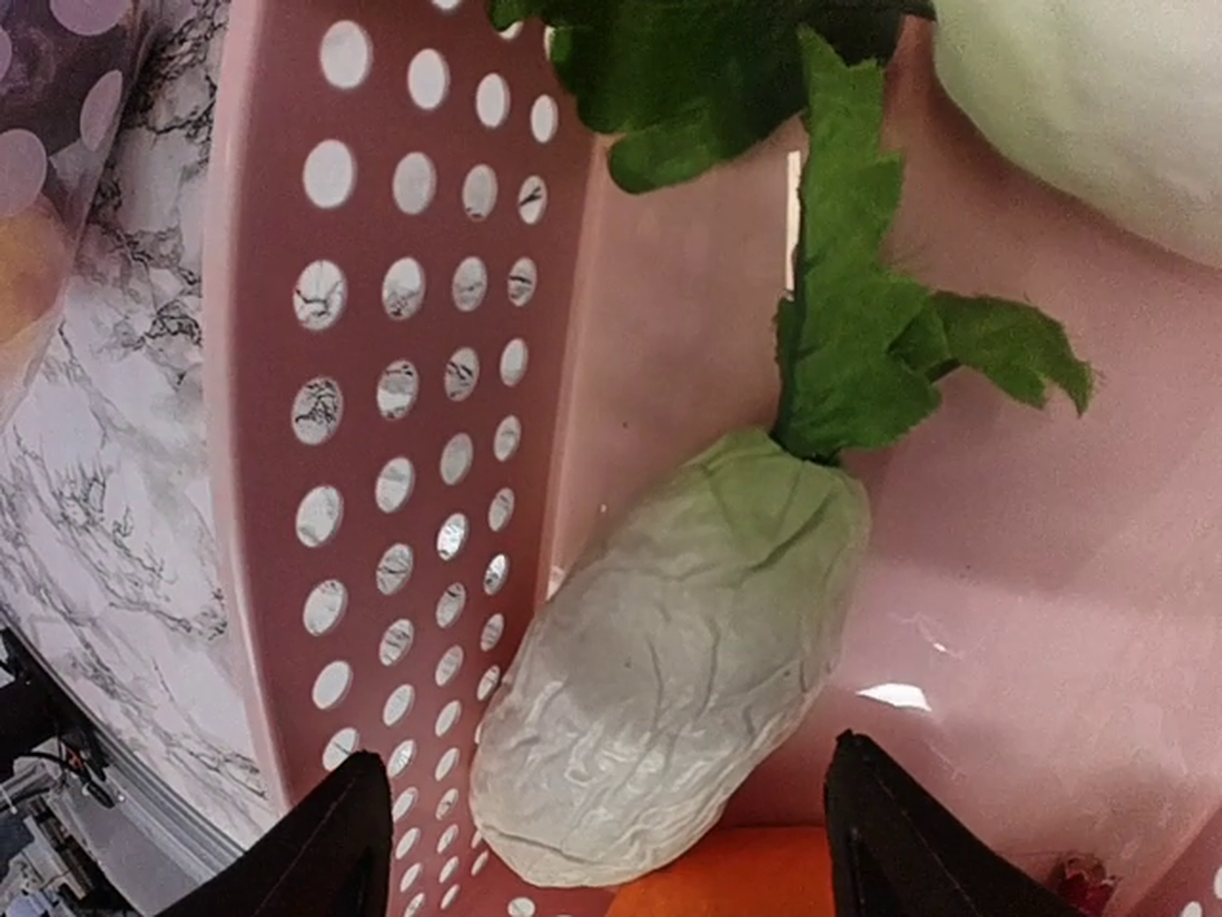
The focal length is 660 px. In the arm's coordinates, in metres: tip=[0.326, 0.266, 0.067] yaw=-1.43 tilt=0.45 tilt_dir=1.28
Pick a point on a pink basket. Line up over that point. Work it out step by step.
Pink basket: at (384, 383)
Where the gripper would land: (617, 763)
Offset right in the image ≈ -0.033 m
Offset up in the image ≈ 0.061 m
Image right, in the arm's axes = (cos(yaw), sin(yaw)) = (cos(-1.43), sin(-1.43)) = (0.140, -0.990)
Image up, in the arm's axes = (-sin(yaw), cos(yaw)) = (0.990, 0.140)
Move = offset right × image right + offset up × image up = -0.033 × (0.140, -0.990) + 0.061 × (0.990, 0.140) = (0.056, 0.041) m
Goal = tip + move = (0.326, 0.266) + (0.056, 0.041) = (0.382, 0.307) m
Length of the move = √(0.056² + 0.041²) = 0.069 m
Lined up before the move (within 0.02 m)? 0.069 ≥ 0.02, so no
